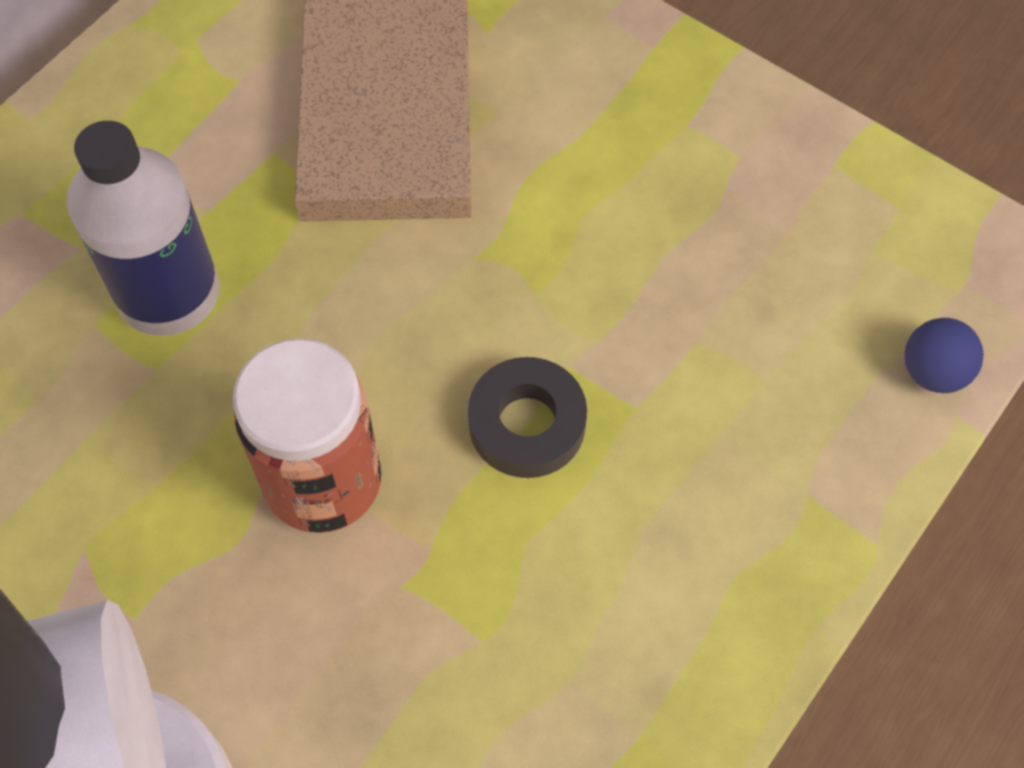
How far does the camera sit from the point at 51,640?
523 mm

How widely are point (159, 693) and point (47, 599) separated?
98 millimetres

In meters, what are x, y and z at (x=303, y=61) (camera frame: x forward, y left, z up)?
(0.876, 0.130, 0.201)

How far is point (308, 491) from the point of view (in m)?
0.705

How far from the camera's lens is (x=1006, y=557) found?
1.654 metres

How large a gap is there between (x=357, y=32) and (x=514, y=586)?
37.0 cm

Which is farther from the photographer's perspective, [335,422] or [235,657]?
[235,657]

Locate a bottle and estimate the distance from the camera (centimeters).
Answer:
(141, 231), 72.7 centimeters

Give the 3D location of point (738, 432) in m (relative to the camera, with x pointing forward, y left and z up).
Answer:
(0.792, -0.128, -0.027)

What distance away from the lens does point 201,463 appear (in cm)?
78.3

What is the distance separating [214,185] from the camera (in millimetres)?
865

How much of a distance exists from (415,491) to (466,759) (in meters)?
0.149

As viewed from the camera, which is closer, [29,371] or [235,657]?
[235,657]

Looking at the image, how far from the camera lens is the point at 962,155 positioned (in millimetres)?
1906

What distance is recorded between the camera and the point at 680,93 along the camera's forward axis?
0.896 metres

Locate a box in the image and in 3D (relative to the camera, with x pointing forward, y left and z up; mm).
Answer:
[384,111], at (860, 78, 167)

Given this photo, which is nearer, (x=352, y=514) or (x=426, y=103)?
(x=352, y=514)

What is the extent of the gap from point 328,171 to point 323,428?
0.746 ft

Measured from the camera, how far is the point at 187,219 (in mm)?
752
